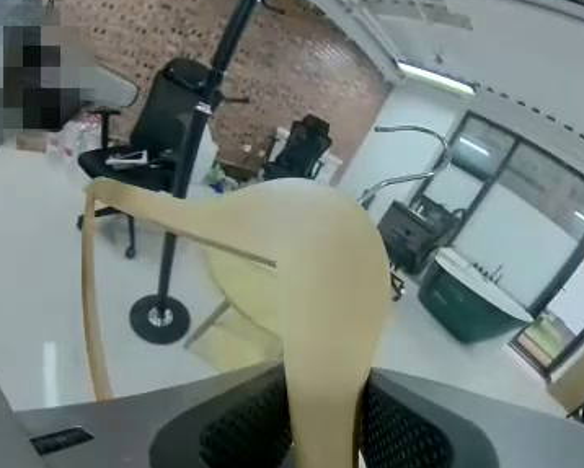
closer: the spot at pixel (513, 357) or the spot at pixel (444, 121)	spot at pixel (513, 357)
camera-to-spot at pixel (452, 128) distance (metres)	5.78
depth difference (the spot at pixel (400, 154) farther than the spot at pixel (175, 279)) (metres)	4.44
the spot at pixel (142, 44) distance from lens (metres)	3.19
